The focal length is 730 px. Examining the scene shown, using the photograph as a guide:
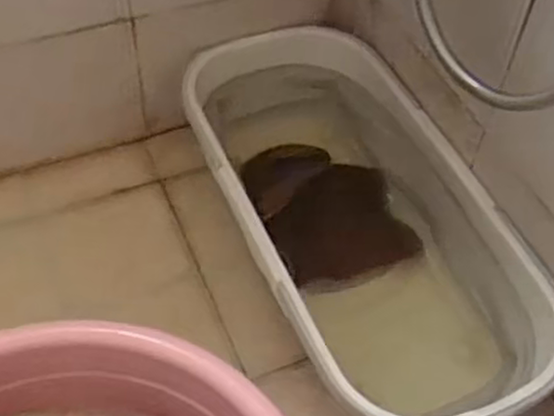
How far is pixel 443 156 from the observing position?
31.88 inches

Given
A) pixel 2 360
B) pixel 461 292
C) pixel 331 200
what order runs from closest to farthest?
1. pixel 2 360
2. pixel 461 292
3. pixel 331 200

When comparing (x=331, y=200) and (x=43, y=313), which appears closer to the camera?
(x=43, y=313)

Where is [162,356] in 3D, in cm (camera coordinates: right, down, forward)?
(-9.7, 12.6, 62.2)

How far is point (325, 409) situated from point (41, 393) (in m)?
0.281

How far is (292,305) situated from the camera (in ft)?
2.254

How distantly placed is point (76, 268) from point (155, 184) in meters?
0.147

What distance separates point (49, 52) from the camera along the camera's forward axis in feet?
2.755

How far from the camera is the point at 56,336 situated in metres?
0.617

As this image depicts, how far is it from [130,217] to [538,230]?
0.469 meters

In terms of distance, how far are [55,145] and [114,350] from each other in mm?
400

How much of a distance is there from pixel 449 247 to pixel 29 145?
53.0 cm

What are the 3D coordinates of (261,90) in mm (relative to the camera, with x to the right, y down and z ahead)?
(-19, -145, 900)

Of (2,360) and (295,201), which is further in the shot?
(295,201)

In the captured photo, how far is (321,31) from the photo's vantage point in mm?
873

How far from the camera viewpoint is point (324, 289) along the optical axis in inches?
32.60

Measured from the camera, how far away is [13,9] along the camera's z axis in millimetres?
781

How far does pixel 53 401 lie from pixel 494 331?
0.440 m

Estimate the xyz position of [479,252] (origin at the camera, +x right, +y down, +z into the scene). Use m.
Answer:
(0.221, 0.048, 0.785)

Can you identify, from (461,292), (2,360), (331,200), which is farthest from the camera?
(331,200)

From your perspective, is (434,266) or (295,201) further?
(295,201)

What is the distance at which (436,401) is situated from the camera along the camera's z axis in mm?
726

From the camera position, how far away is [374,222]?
880 millimetres
